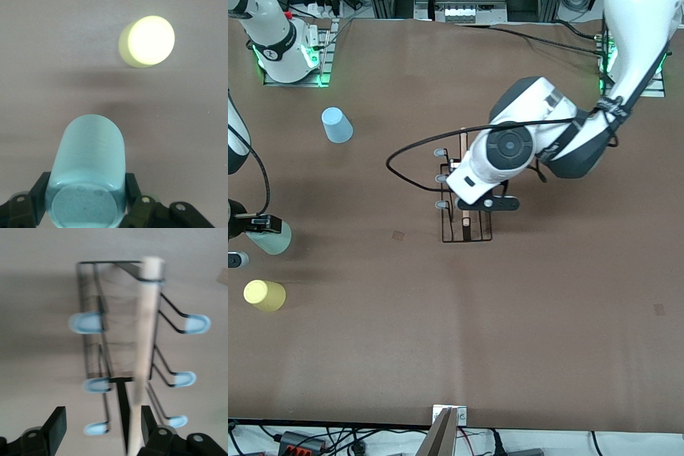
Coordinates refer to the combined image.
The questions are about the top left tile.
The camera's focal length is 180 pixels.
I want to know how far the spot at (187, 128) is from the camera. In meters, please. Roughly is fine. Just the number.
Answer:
0.35
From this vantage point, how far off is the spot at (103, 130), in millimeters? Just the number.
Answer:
174
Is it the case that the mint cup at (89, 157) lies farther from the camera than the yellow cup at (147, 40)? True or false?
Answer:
false
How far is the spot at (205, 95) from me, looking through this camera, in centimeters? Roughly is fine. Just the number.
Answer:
33
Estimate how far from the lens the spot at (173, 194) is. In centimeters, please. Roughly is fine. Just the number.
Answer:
39
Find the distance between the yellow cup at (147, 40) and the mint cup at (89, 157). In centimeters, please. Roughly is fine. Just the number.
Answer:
16
